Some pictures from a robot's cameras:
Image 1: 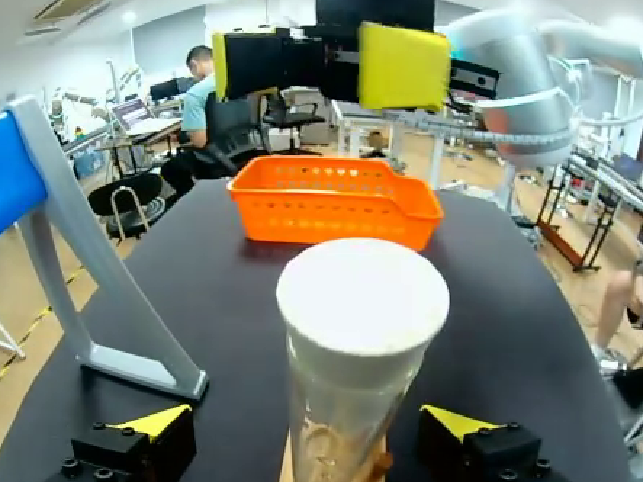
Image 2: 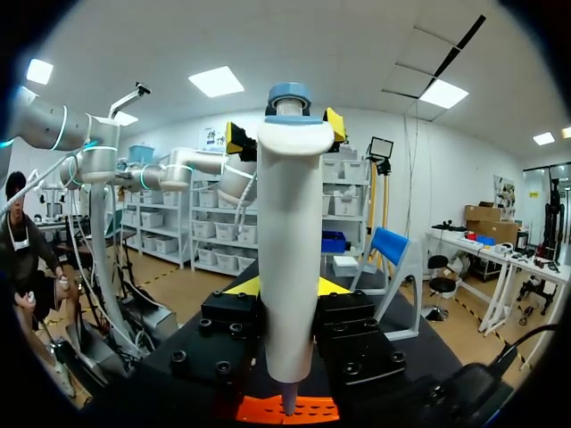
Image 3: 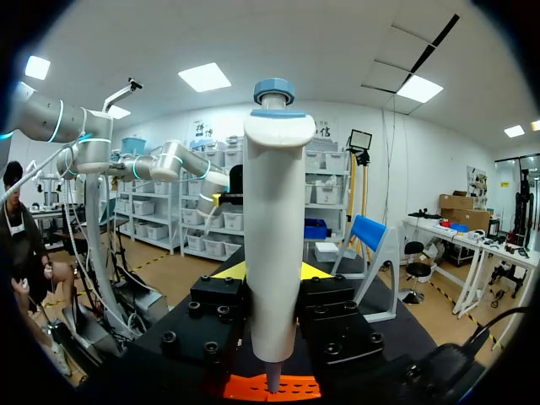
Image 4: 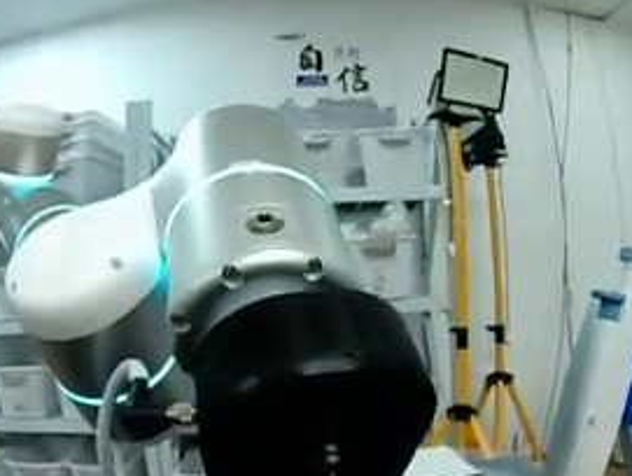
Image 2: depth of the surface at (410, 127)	241.1 centimeters
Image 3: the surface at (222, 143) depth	236.3 centimeters
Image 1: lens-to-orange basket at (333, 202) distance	39.2 centimeters
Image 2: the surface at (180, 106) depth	246.3 centimeters
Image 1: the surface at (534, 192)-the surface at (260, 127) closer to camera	the surface at (260, 127)
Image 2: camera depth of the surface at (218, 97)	236.6 centimeters
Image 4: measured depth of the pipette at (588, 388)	23.3 centimeters
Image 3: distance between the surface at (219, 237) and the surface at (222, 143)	139.1 centimeters
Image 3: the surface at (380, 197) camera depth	247.1 centimeters
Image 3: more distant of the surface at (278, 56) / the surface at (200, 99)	the surface at (200, 99)
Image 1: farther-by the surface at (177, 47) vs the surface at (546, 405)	414.0 centimeters
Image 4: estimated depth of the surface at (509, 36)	251.1 centimeters
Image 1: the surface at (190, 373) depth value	22.8 centimeters
